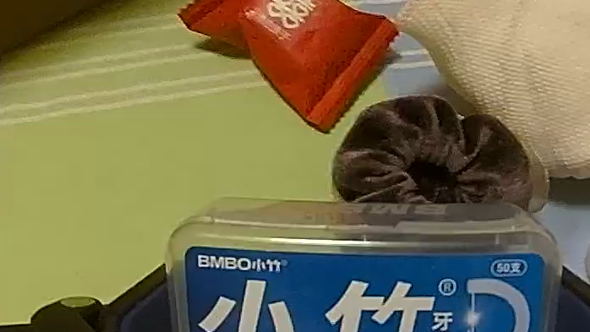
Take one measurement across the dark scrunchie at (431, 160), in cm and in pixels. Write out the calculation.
Actual size ~ 5.5 cm
Edges: (338, 146), (531, 155)
Size in pixels = sqrt((531 - 338)**2 + (155 - 146)**2) = 193 px
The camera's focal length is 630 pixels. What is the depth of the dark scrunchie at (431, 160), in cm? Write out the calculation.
Distance = focal length * actual size / size in pixels = 630 * 5.5 / 193 = 18.0 cm
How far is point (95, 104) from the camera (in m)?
0.214
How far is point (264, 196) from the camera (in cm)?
20.2
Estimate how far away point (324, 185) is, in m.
0.207
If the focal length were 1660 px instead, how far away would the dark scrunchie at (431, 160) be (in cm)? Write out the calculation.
Distance = focal length * actual size / size in pixels = 1660 * 5.5 / 193 = 47.3 cm
